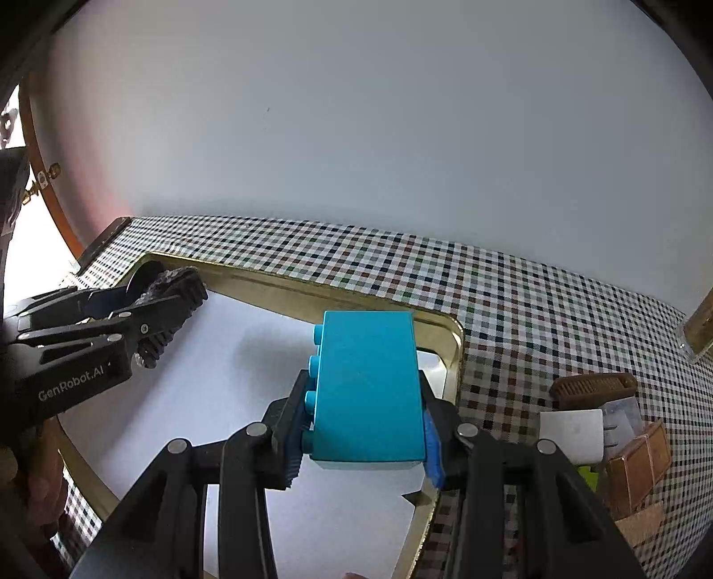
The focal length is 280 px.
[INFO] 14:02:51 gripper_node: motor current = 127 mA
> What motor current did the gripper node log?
The gripper node logged a motor current of 127 mA.
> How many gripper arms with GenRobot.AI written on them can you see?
I can see one gripper arm with that lettering.
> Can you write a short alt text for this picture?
A black gripper holds up a studded toy brick over a gold-rimmed tray on a checked tablecloth.
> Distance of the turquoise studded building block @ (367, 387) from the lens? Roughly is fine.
roughly 10 cm
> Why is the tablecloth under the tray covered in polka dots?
It isn't; the tablecloth is checked.
